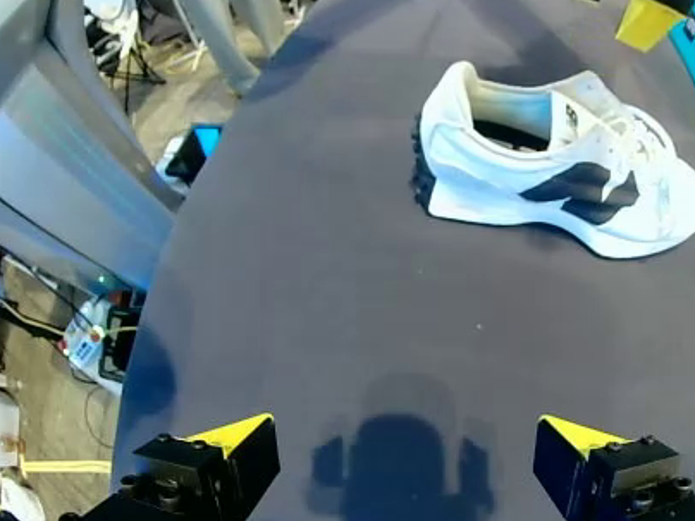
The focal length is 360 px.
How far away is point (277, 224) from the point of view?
326 millimetres

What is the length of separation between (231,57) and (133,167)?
42.14 inches

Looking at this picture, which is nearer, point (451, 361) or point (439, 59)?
point (451, 361)

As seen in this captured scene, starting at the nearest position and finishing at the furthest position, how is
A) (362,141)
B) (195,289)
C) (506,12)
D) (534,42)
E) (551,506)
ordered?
(551,506) < (195,289) < (362,141) < (534,42) < (506,12)

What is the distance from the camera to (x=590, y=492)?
0.058 m

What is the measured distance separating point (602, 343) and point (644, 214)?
4.46 inches

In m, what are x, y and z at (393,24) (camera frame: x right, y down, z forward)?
(0.049, -0.336, 0.434)

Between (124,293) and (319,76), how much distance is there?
80.1 centimetres

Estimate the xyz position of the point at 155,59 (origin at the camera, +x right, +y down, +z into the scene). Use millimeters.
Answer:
(-1440, -1452, 2058)

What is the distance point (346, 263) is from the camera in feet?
0.978

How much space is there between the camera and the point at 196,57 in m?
1.848

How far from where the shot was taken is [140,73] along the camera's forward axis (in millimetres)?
1949

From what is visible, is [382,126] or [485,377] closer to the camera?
[485,377]

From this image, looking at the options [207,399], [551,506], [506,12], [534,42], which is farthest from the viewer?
[506,12]

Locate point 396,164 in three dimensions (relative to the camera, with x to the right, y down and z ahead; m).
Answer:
(0.044, -0.091, 0.330)

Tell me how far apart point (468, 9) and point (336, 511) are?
0.639 metres

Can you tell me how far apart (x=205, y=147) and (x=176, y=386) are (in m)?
0.889

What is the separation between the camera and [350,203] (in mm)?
321

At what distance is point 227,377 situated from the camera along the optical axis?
278 millimetres

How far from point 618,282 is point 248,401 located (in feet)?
1.074

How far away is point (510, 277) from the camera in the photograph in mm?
268

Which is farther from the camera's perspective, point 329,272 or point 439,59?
point 439,59

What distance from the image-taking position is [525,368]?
0.781ft
